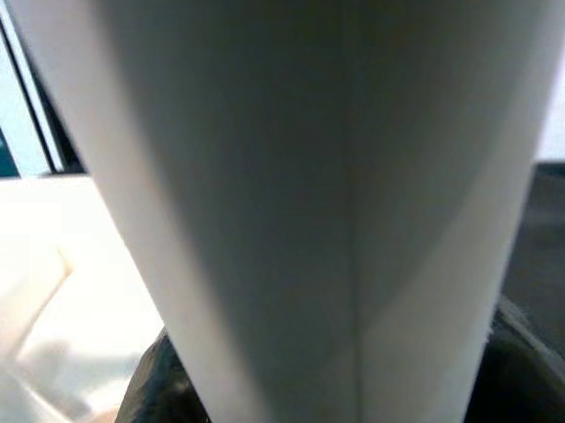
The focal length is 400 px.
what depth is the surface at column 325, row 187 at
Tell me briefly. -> About 42 millimetres.
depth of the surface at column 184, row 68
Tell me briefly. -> 39 millimetres.
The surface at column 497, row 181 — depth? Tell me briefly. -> The surface at column 497, row 181 sits about 49 millimetres away.
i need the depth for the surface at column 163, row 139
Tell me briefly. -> The depth is 43 millimetres.
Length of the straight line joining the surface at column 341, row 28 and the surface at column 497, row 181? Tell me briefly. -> About 28 millimetres.
